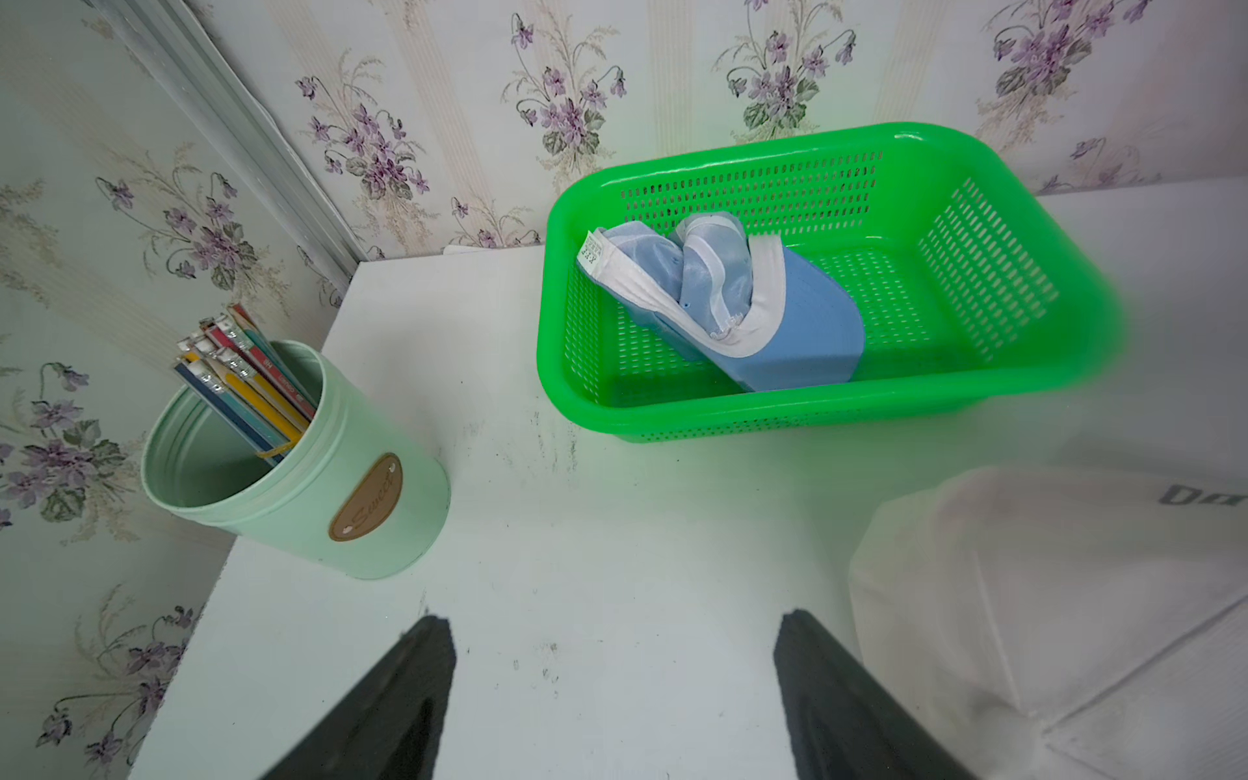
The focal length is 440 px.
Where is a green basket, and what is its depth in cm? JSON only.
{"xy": [903, 207], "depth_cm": 41.9}
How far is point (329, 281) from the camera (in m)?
0.572
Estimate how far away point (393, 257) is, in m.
0.594
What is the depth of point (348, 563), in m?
0.309
